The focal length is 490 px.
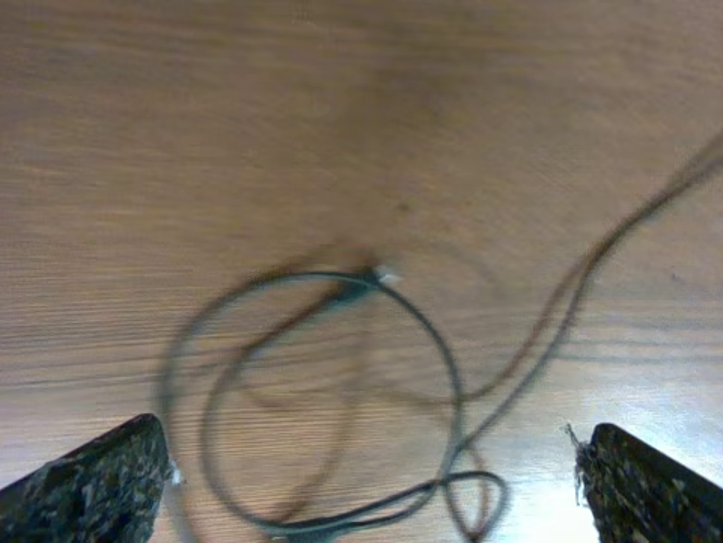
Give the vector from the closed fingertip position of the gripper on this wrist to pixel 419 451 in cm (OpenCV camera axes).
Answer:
(2.9, 6.7, 17.7)

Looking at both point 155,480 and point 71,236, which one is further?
point 71,236

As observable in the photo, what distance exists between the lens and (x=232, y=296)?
25.5 centimetres

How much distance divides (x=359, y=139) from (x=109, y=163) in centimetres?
12.4

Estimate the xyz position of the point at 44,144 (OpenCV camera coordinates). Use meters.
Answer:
(-0.151, -0.061, 0.241)

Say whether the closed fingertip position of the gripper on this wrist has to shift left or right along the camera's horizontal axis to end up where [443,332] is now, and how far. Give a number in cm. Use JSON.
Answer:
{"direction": "right", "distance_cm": 4.2}

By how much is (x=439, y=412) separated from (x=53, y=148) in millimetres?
238

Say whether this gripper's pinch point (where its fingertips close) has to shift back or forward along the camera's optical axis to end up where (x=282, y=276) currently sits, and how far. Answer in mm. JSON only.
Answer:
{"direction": "forward", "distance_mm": 162}

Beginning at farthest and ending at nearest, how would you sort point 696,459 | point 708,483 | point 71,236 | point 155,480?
1. point 696,459
2. point 71,236
3. point 155,480
4. point 708,483

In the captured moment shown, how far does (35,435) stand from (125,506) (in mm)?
208

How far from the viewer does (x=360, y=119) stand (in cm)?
25.8

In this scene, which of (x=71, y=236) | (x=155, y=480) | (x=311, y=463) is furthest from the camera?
(x=311, y=463)

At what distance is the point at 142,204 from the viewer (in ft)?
0.81

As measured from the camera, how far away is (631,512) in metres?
0.08

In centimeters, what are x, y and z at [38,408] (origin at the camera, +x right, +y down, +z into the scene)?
(-15.8, 6.7, 24.6)

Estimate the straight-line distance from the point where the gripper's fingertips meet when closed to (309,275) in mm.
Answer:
169

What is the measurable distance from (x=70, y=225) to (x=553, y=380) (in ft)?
0.89

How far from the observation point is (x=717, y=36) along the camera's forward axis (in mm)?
283

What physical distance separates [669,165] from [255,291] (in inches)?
9.94

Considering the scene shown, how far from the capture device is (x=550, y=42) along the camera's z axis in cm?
27.0

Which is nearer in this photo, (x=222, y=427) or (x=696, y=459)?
(x=222, y=427)

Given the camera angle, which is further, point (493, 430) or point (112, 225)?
point (493, 430)

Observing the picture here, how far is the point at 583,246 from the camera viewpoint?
0.28 m

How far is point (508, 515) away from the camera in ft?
0.92

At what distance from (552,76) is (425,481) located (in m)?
0.24

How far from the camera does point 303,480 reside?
0.868 feet

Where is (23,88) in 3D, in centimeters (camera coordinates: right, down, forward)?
(-16.0, -8.7, 23.8)
